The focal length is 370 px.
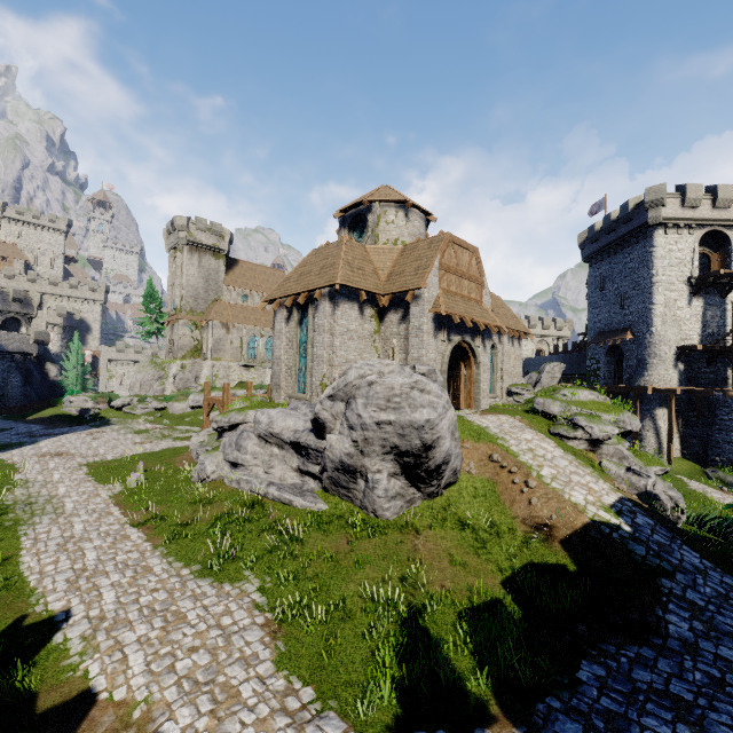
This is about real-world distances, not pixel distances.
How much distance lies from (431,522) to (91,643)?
944 cm

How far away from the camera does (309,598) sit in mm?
9461

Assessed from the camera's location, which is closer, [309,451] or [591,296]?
[309,451]

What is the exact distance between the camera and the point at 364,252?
794 inches

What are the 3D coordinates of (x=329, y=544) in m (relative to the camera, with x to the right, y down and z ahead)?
(-1.20, 5.72, 11.77)

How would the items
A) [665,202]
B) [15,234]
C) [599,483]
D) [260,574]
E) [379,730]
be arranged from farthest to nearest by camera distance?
1. [15,234]
2. [665,202]
3. [599,483]
4. [260,574]
5. [379,730]

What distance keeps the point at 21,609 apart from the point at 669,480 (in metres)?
29.0

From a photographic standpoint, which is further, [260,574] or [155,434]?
[155,434]

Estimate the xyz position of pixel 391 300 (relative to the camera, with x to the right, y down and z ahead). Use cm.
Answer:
(128, -342, 1903)

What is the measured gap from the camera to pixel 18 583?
991cm

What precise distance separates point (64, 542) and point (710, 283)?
147 feet

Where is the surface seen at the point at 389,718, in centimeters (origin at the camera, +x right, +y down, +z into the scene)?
(41, 612, 637)

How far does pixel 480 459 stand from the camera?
1421 centimetres

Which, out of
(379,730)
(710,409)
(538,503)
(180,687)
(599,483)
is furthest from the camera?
(710,409)

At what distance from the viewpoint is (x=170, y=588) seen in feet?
31.8

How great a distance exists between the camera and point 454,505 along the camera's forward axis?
1309cm

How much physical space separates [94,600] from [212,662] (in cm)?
410

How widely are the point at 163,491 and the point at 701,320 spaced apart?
136 feet

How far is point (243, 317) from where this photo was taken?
55.3m

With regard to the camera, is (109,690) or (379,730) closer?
(379,730)

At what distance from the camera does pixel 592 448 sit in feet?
53.7

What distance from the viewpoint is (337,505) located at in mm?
13617

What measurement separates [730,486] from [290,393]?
29.2m
